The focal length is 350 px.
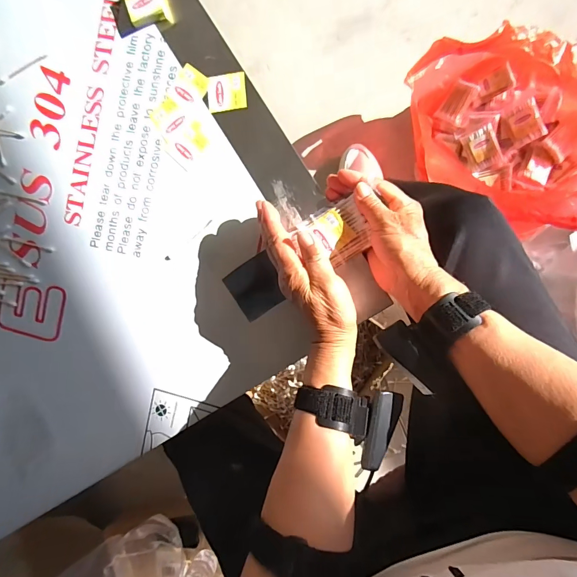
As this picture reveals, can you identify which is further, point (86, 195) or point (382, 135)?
point (382, 135)

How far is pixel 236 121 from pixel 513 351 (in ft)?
1.158

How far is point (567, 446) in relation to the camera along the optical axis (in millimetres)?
237

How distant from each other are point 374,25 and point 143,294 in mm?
831

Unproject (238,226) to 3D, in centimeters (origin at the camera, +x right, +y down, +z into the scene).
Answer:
(-5.7, -6.9, 40.0)

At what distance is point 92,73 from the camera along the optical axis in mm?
424

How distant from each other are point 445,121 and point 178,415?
29.51 inches

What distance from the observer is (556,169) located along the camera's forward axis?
683 millimetres

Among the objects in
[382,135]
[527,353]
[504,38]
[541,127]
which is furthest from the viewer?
[382,135]

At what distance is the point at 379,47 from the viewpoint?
834 mm

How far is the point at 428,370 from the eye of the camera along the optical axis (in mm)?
311

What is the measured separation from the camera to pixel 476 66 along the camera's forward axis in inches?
27.91

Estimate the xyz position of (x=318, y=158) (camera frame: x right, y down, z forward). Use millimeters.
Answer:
(70, -307, 843)

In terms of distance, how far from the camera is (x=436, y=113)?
0.744m

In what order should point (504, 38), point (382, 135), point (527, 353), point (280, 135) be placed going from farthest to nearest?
point (382, 135), point (504, 38), point (280, 135), point (527, 353)

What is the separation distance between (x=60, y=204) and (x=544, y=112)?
2.723ft

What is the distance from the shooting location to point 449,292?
12.08 inches

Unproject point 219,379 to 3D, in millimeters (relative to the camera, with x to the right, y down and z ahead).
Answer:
(-79, 106, 402)

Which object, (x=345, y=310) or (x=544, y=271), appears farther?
(x=544, y=271)

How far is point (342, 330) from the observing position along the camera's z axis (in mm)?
314

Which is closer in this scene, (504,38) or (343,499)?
(343,499)

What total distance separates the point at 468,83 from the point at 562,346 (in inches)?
24.31

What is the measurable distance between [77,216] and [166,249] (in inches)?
4.79
